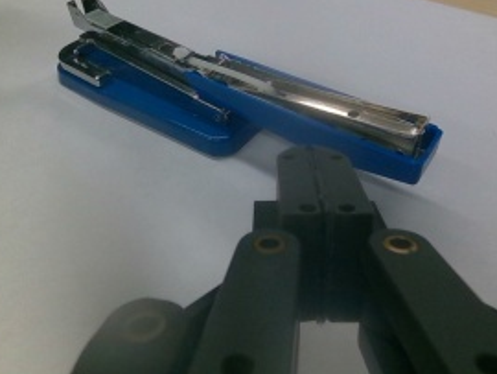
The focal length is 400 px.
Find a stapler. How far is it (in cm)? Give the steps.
Pixel: (236, 100)
Opposite edges: (223, 155), (256, 64)
Apparent size = √((256 - 223)² + (155 - 64)²) = 97 px
Real size ≈ 4.6 cm
Depth = focal length · real size / apparent size = 400 · 4.6 / 97 = 19.0 cm
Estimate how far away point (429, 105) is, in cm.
21.6
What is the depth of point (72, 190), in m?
0.177
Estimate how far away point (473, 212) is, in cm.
16.4
